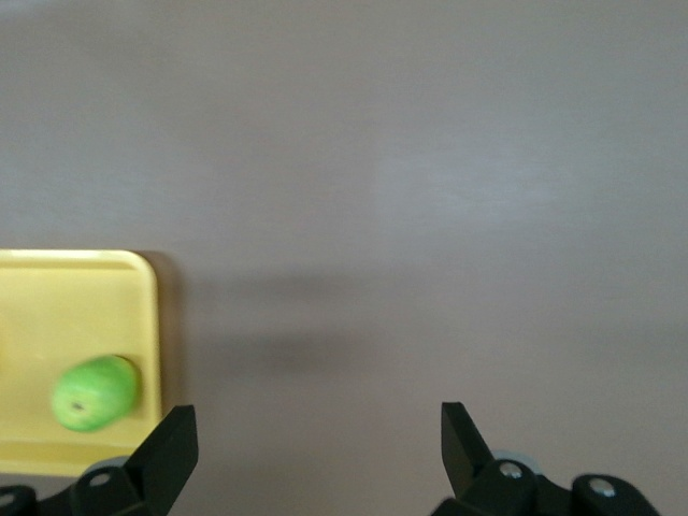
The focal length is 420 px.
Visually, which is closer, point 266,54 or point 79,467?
point 266,54

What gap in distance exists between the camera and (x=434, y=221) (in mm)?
436

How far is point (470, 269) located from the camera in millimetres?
435

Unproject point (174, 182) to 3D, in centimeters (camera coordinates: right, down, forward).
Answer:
(-19.3, -8.7, 46.5)

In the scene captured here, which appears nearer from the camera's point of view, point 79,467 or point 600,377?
point 600,377

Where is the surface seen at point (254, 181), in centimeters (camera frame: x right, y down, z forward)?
(-10.1, -8.6, 45.4)

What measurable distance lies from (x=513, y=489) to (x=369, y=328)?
1.171 feet

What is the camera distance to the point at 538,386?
0.44 m

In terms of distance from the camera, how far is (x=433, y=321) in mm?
444

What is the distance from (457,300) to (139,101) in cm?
41.4

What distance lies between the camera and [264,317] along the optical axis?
46.5 cm

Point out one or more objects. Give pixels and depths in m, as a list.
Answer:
- apple (96,392): 0.424 m

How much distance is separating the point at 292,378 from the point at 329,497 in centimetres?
14.4

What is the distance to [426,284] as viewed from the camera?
442 millimetres

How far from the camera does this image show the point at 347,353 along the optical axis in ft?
1.50

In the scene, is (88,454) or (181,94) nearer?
(181,94)

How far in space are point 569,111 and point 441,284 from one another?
215mm

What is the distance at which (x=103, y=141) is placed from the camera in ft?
1.54
